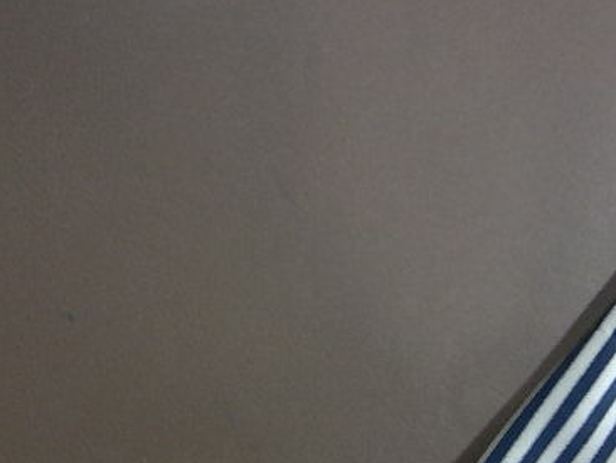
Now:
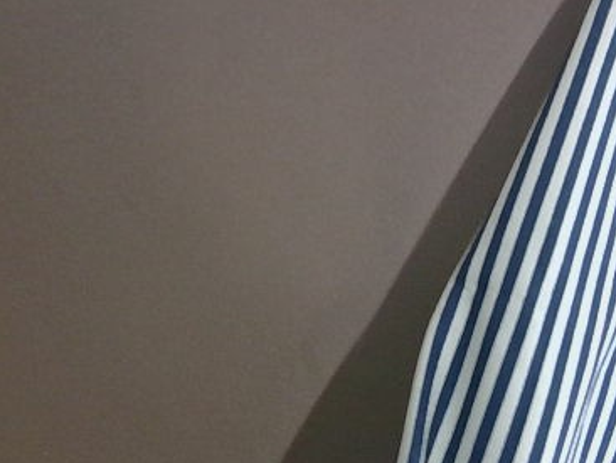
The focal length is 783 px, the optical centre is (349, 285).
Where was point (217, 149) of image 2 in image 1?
[390, 145]
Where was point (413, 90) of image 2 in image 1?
out of view
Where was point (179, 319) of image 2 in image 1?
[317, 331]
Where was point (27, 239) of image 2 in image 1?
[165, 212]
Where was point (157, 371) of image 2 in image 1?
[283, 386]
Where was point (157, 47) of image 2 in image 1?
[341, 22]
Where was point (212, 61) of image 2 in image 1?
[400, 46]
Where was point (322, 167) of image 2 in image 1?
[504, 185]
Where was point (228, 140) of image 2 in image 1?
[403, 137]
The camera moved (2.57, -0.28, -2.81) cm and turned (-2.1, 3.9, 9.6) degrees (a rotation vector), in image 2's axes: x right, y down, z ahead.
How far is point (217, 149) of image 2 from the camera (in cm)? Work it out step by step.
Match in image 1: (390, 145)
Lens distortion: small
Without the rotation = (390, 145) rotated by (2.1, -3.9, -9.6) degrees = (311, 115)
Disparity in x = 311 - 217 = 94 px
Pixels from centre = 311 - 349 = -38 px
Depth = (focal length * move right - pixels from centre * move ahead) / disparity = (783 * 2.57 - (-38) * (-2.81)) / 94 = (2012.31 - 106.78) / 94 = 1905.53 / 94 = 20.3 cm
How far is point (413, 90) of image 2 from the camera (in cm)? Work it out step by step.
Match in image 1: out of view, so can't triangulate
Estimated depth ≈ 21.8 cm
